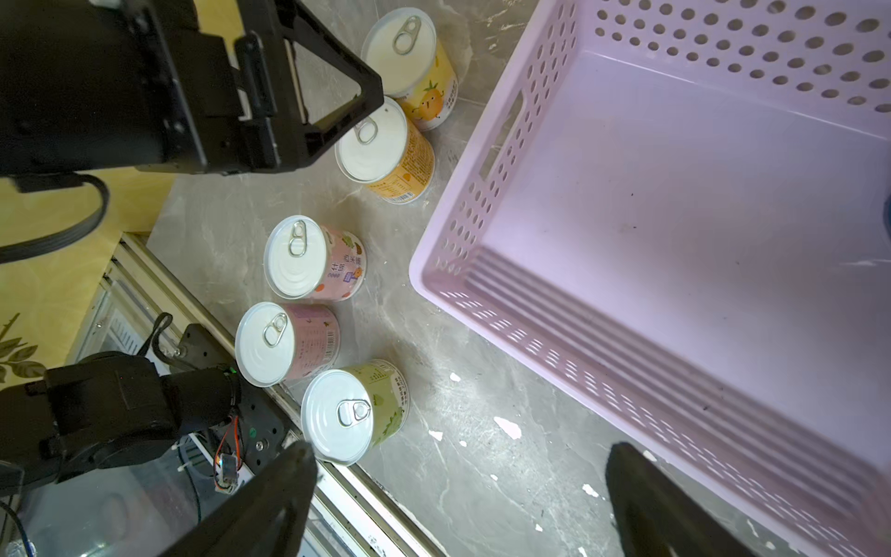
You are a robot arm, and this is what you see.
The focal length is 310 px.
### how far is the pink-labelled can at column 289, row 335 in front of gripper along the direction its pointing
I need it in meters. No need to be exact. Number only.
0.18

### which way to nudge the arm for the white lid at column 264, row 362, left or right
left

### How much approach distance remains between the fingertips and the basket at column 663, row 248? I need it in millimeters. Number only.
178

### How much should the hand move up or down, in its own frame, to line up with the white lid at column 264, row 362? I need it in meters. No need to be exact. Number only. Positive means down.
+0.11

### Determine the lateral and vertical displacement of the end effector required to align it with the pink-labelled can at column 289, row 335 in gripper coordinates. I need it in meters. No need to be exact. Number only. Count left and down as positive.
(+0.16, +0.09)

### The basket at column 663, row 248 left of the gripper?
No.

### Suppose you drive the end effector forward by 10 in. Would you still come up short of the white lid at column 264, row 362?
No.

